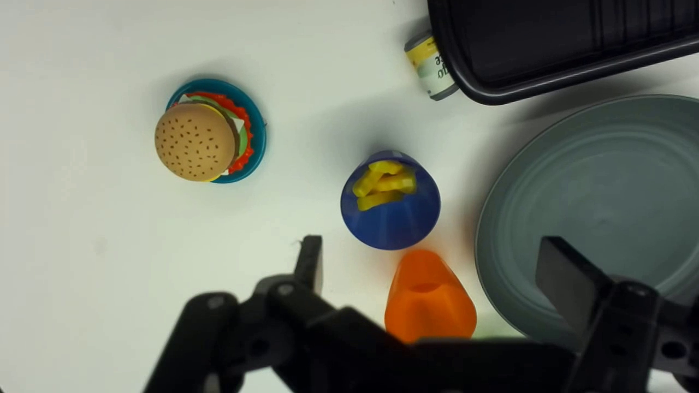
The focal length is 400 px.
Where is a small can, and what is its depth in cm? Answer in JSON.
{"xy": [432, 65], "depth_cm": 32.3}
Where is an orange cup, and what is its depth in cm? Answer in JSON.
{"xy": [428, 301], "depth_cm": 41.8}
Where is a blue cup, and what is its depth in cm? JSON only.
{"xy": [396, 224], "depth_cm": 35.6}
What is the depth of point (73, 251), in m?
0.454
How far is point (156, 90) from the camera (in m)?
0.377
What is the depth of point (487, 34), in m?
0.333
